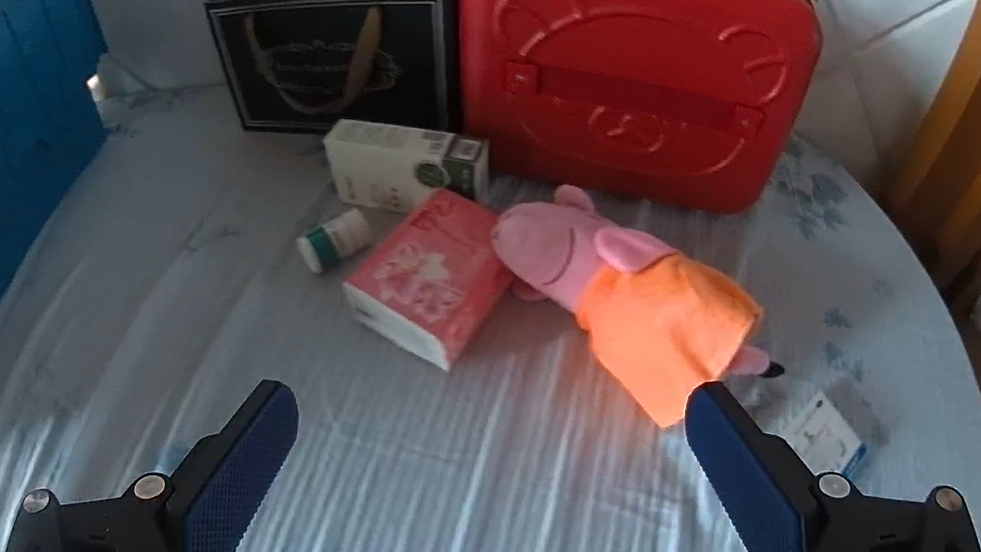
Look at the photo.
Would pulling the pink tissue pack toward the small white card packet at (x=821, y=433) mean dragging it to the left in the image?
No.
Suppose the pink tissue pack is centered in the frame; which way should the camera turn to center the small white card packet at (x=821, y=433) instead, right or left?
Right.
